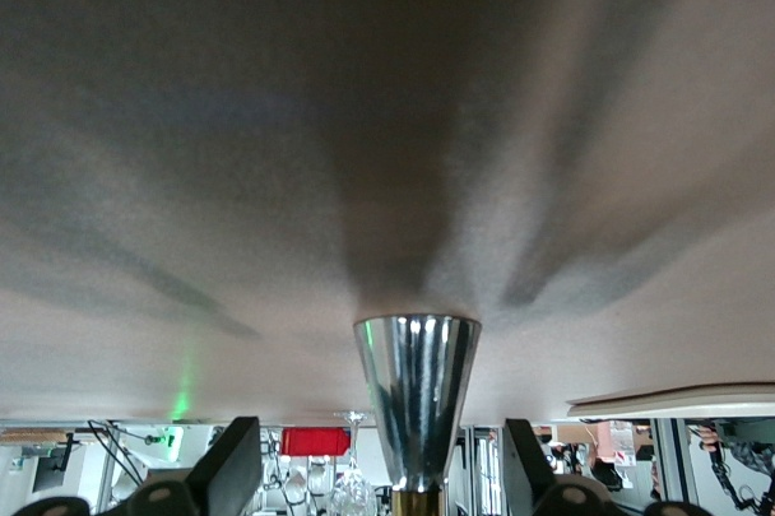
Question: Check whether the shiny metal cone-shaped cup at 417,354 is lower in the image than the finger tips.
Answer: no

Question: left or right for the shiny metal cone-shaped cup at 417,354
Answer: right

